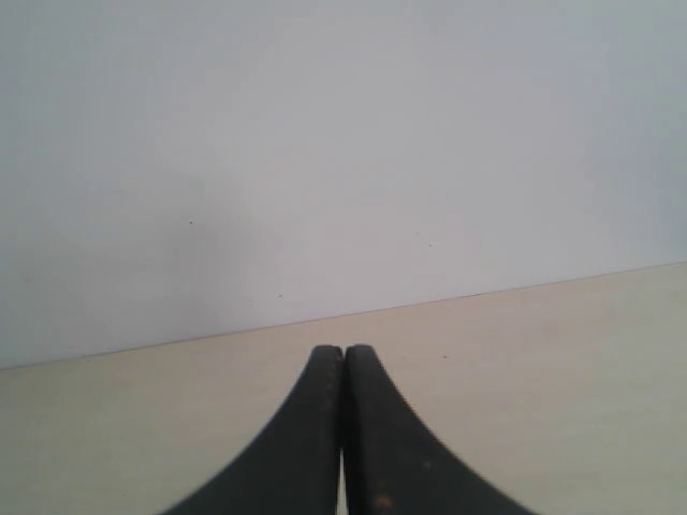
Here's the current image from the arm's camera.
How far away from the viewer does the wall at 322,162 sit? (Unit: cm) Digits only. If it isn't there, say 'N/A'. Answer: 64.8
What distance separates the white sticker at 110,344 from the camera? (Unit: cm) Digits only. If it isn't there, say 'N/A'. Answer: N/A
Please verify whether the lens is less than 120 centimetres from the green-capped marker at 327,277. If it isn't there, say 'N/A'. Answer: N/A
